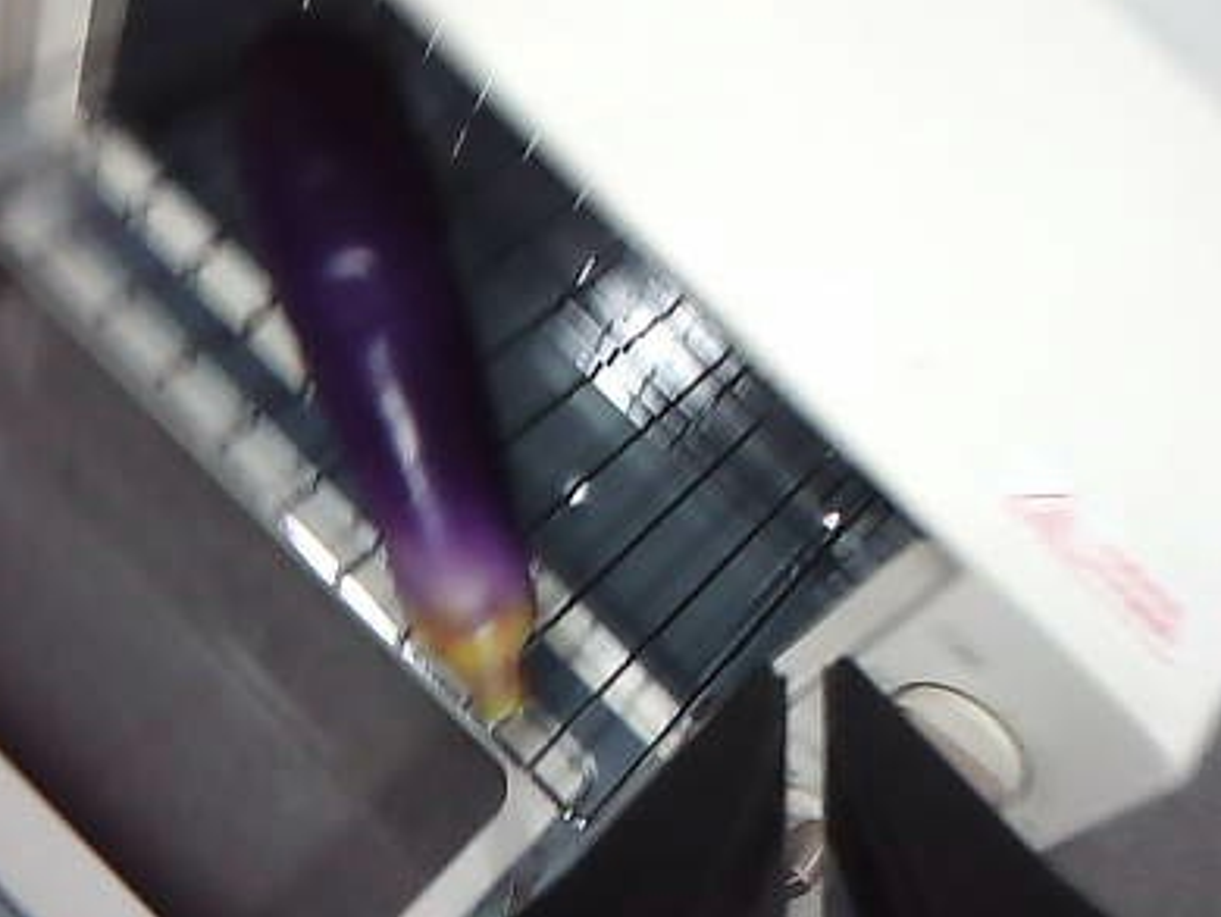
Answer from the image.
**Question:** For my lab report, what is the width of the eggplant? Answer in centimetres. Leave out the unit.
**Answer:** 4

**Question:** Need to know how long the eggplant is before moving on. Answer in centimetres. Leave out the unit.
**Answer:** 19

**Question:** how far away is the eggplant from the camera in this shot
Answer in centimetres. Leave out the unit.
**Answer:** 35

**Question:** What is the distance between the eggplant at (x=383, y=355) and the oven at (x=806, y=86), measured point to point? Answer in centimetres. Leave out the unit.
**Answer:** 13

